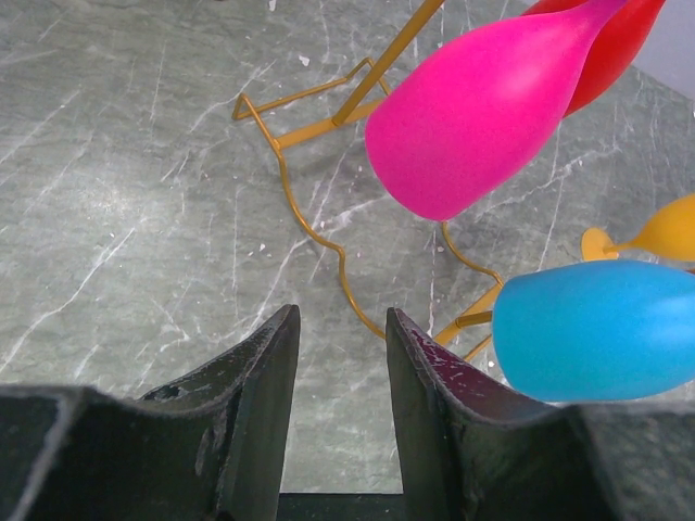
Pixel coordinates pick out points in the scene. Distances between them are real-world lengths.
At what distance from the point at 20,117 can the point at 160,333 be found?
0.21 m

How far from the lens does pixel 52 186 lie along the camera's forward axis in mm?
337

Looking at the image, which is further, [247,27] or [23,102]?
[247,27]

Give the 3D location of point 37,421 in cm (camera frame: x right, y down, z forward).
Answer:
(-2.6, 1.3, 3.5)

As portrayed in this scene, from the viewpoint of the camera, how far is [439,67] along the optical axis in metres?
0.20

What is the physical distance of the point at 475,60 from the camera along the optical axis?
0.19 metres

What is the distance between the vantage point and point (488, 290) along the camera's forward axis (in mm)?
500

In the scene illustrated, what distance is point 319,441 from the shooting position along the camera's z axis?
1.246 feet

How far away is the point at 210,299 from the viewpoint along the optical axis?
0.37m

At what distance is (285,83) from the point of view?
44.9 cm

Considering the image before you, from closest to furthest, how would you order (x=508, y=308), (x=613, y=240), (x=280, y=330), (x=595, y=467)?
(x=595, y=467) < (x=280, y=330) < (x=508, y=308) < (x=613, y=240)

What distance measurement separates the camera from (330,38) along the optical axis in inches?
19.22

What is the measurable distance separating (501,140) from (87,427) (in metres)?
0.20

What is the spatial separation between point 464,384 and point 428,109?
0.16 metres

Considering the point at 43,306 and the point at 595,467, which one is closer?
the point at 595,467

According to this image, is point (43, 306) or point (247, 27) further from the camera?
point (247, 27)

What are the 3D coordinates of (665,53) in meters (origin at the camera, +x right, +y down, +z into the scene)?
(0.557, -0.367, 0.735)

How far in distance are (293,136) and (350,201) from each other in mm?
93

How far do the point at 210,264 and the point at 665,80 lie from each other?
35.61 inches

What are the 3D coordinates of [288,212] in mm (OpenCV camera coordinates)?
(-57, -50, 416)

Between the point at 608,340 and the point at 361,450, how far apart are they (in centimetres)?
26.0

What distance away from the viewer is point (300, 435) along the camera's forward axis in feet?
1.23

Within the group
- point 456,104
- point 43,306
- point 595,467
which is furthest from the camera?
point 43,306
